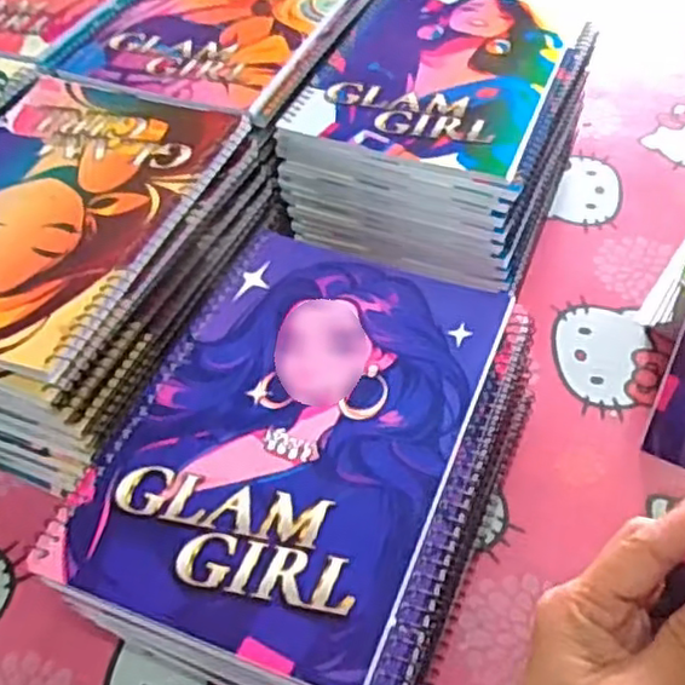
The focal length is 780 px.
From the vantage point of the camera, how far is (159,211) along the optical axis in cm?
43.3

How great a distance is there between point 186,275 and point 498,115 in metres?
0.209

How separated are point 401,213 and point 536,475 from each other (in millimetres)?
178

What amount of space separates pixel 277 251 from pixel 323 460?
0.128 meters

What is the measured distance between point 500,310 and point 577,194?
0.774 ft

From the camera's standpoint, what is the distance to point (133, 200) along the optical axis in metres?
0.442

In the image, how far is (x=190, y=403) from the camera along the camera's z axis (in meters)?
0.377

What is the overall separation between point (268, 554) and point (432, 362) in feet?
0.374

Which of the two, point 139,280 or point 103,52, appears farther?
point 103,52

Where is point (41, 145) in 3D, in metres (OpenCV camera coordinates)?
(-0.177, -0.119, 0.481)

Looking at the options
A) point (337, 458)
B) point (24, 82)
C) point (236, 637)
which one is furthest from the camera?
point (24, 82)

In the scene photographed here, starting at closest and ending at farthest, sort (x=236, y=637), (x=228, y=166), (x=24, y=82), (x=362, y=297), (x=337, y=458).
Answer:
(x=236, y=637) < (x=337, y=458) < (x=362, y=297) < (x=228, y=166) < (x=24, y=82)

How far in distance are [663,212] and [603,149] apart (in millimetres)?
83

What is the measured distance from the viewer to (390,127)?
46.4 centimetres

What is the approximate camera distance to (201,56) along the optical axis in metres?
0.530

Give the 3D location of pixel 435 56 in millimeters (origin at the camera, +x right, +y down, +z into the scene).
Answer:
(62, -193, 504)

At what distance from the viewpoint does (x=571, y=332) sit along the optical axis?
1.637 feet

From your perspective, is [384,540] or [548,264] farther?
[548,264]

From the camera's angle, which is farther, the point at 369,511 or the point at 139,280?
the point at 139,280

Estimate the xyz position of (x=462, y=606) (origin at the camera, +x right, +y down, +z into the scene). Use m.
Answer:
(0.062, 0.131, 0.403)

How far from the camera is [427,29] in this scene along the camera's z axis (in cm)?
52.6

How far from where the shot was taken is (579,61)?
503 millimetres

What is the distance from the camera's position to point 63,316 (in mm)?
393
